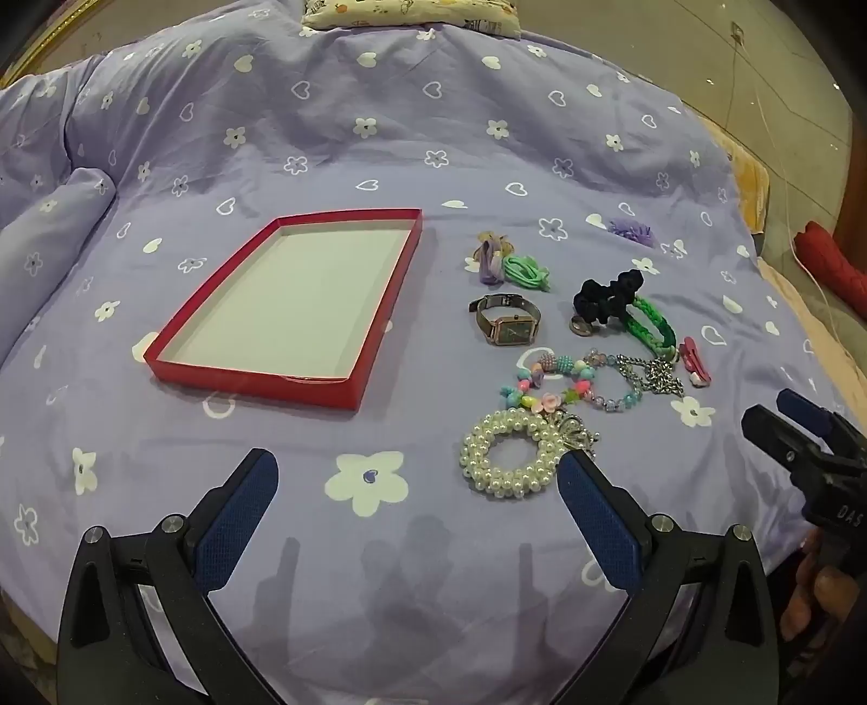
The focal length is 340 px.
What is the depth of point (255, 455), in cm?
9.6
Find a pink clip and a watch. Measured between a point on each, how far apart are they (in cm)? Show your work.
Pink clip: at (699, 378), depth ≈ 22.1 cm
Watch: at (516, 329), depth ≈ 26.0 cm
Difference in the image plane ≈ 18.0 cm
Depth difference = 26.0 − 22.1 = 3.9 cm
Total distance = √(difference in the image plane² + depth difference²) = √(18.0² + 3.9²) = 18.4 cm
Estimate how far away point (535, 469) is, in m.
0.166
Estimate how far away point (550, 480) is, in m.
0.166
